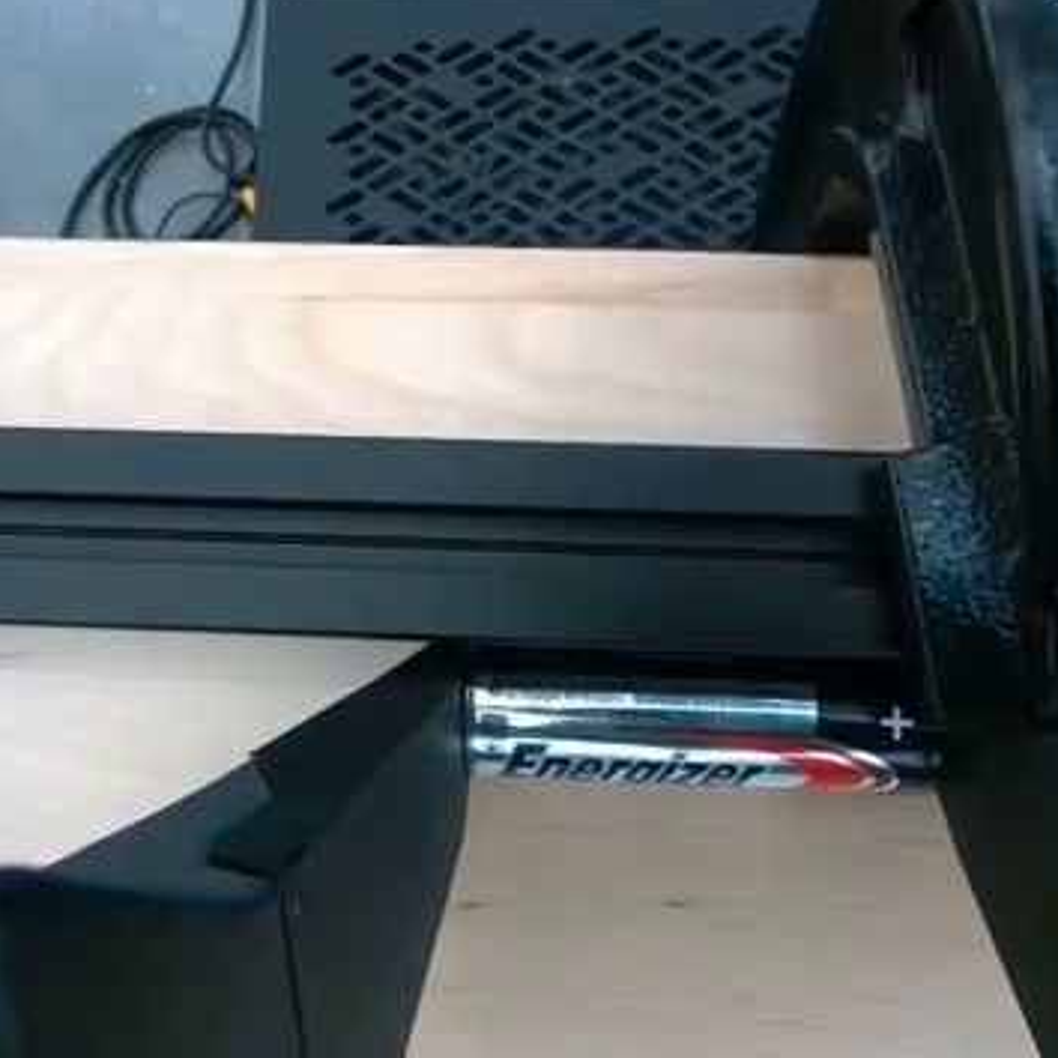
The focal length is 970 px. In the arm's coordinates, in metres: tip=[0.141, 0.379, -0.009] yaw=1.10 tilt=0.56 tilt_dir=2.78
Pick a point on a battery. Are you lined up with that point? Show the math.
Battery: pixel (688, 739)
Where the gripper would land: (711, 697)
Error right in the image ~ -0.003 m
Error up in the image ~ -0.005 m
Image right, in the arm's axes = (cos(yaw), sin(yaw)) = (cos(1.10), sin(1.10)) = (0.454, 0.891)
Image up, in the arm's axes = (-sin(yaw), cos(yaw)) = (-0.891, 0.454)
Move = error right * image right + error up * image up = -0.003 * (0.454, 0.891) + (-0.005) * (-0.891, 0.454) = (0.003, -0.005) m
New position = tip + move = (0.141, 0.379) + (0.003, -0.005) = (0.144, 0.374) m
Distance to move = sqrt(0.003**2 + (-0.005)**2) = 0.006 m
Lined up (within 0.02 m)? 0.006 < 0.02, so yes
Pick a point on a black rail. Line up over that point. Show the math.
Black rail: pixel (258, 536)
Where the gripper would land: (711, 697)
Error right in the image ~ -0.039 m
Error up in the image ~ 0.013 m
Image right, in the arm's axes = (cos(yaw), sin(yaw)) = (cos(1.10), sin(1.10)) = (0.454, 0.891)
Image up, in the arm's axes = (-sin(yaw), cos(yaw)) = (-0.891, 0.454)
Move = error right * image right + error up * image up = -0.039 * (0.454, 0.891) + 0.013 * (-0.891, 0.454) = (-0.029, -0.029) m
New position = tip + move = (0.141, 0.379) + (-0.029, -0.029) = (0.112, 0.350) m
Distance to move = sqrt((-0.029)**2 + (-0.029)**2) = 0.041 m
Already lined up (within 0.02 m)? 0.041 >= 0.02, so no
